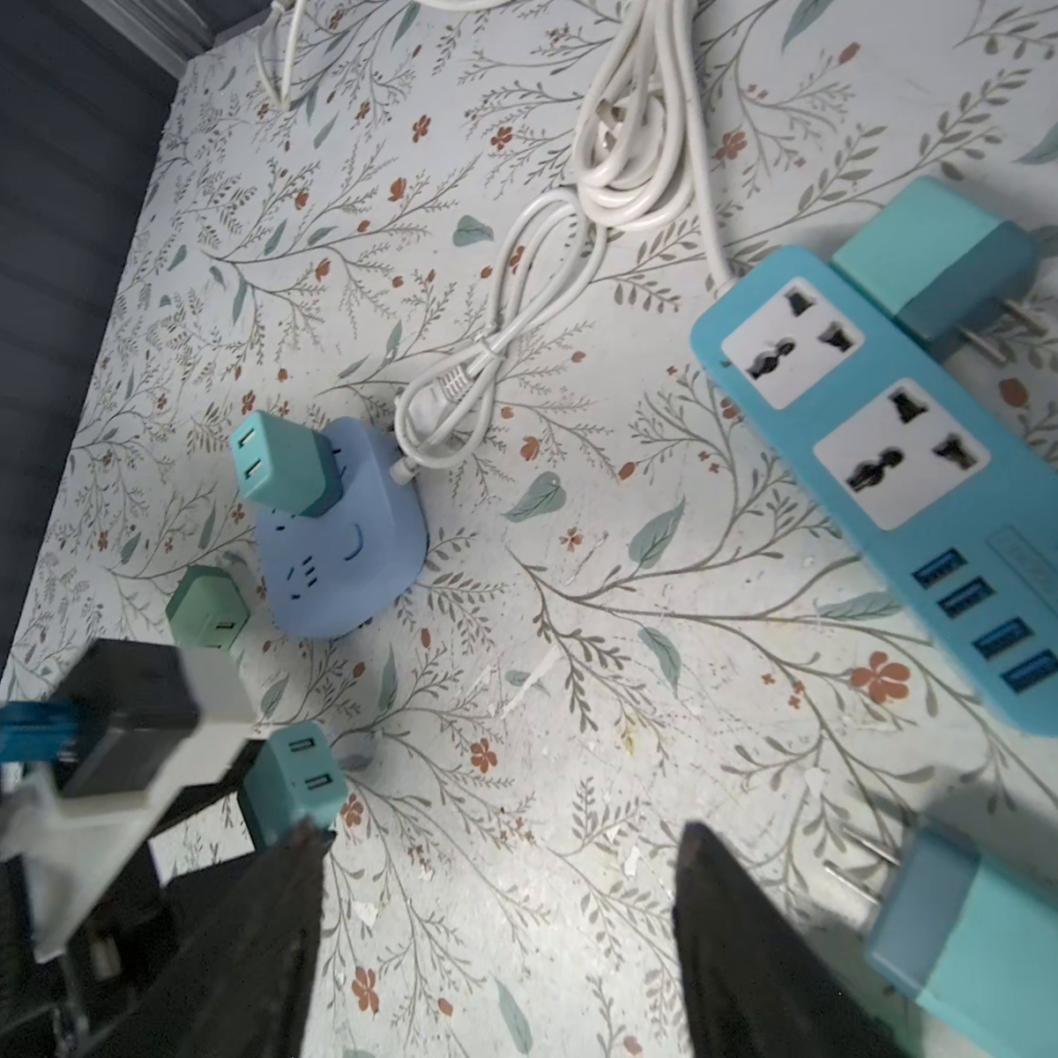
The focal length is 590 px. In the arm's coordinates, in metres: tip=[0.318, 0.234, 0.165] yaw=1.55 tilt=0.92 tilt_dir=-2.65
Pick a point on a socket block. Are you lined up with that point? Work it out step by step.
Socket block: at (342, 540)
Going straight down, the gripper lands at: (720, 770)
Offset right in the picture ≈ -0.171 m
Offset up in the picture ≈ 0.101 m
Picture right, in the arm's axes = (cos(yaw), sin(yaw)) = (cos(1.55), sin(1.55)) = (0.021, 1.000)
Picture up, in the arm's axes = (-sin(yaw), cos(yaw)) = (-1.000, 0.021)
Move = offset right * picture right + offset up * picture up = -0.171 * (0.021, 1.000) + 0.101 * (-1.000, 0.021) = (-0.105, -0.169) m
Target = tip + move = (0.318, 0.234) + (-0.105, -0.169) = (0.213, 0.065) m
Length of the move = sqrt((-0.105)^2 + (-0.169)^2) = 0.199 m
Lined up (within 0.02 m)? 0.199 >= 0.02, so no
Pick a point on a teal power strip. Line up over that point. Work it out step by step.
Teal power strip: at (946, 477)
Going straight down, the gripper lands at: (720, 770)
Offset right in the picture ≈ 0.081 m
Offset up in the picture ≈ 0.081 m
Picture right, in the arm's axes = (cos(yaw), sin(yaw)) = (cos(1.55), sin(1.55)) = (0.021, 1.000)
Picture up, in the arm's axes = (-sin(yaw), cos(yaw)) = (-1.000, 0.021)
Move = offset right * picture right + offset up * picture up = 0.081 * (0.021, 1.000) + 0.081 * (-1.000, 0.021) = (-0.079, 0.083) m
Target = tip + move = (0.318, 0.234) + (-0.079, 0.083) = (0.239, 0.317) m
Length of the move = sqrt((-0.079)^2 + 0.083^2) = 0.115 m
Lined up to begin with (within 0.02 m)? 0.115 >= 0.02, so no
